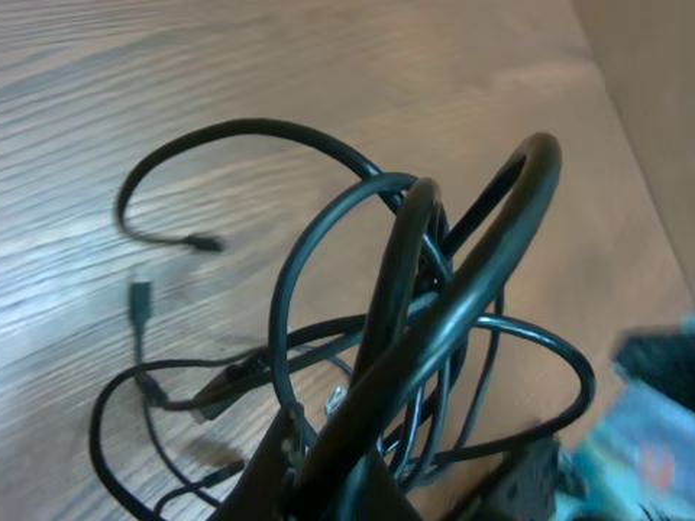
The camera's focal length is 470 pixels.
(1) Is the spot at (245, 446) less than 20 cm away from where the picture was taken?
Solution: No
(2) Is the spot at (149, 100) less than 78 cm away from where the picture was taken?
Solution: Yes
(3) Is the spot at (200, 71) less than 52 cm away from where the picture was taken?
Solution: Yes
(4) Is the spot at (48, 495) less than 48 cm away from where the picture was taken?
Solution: Yes
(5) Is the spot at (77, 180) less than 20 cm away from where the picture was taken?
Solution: No
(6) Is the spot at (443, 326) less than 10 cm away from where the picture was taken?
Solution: Yes
